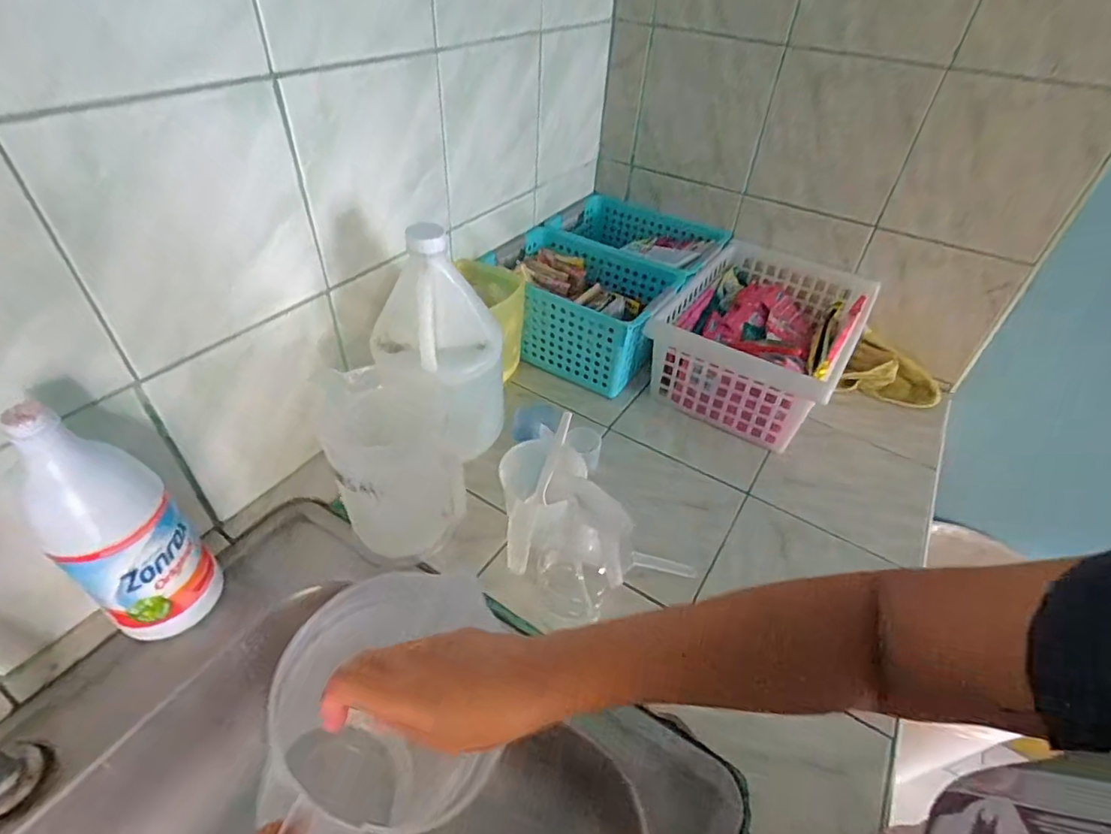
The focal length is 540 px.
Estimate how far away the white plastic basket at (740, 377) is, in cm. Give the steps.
Edges: (661, 304), (837, 385)
Physical size ~ 29.1 cm
Apparent size = sqrt((837 - 661)**2 + (385 - 304)**2) = 194 px
Depth = focal length * physical size / apparent size = 540 * 29.1 / 194 = 81.0 cm
